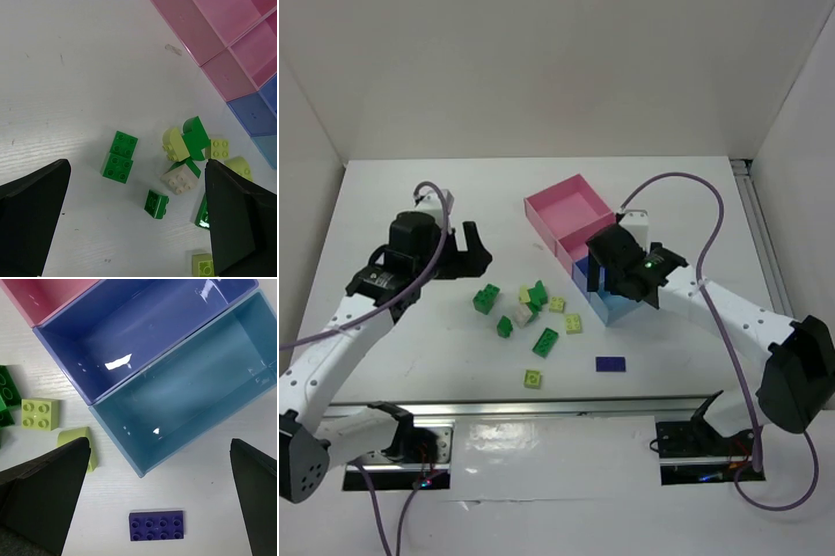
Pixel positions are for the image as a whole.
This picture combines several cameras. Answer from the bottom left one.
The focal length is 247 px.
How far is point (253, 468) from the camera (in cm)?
11.0
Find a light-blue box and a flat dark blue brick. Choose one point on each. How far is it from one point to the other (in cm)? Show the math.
Light-blue box: pixel (212, 382), depth ≈ 26.9 cm
Flat dark blue brick: pixel (155, 525), depth ≈ 29.1 cm
Gap across the image ≈ 17.9 cm
Depth gap = 29.1 - 26.9 = 2.2 cm
Total distance = √(gap across the image² + depth gap²) = √(17.9² + 2.2²) = 18.0 cm
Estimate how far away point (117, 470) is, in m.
0.284
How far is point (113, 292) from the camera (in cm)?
21.7
